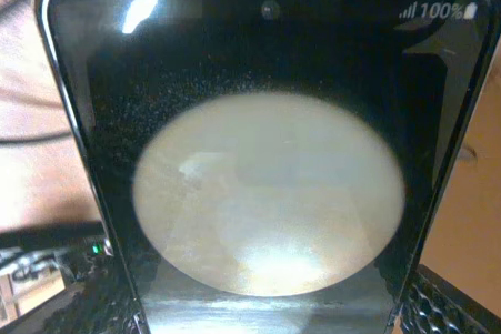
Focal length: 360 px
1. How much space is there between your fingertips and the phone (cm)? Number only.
5.7
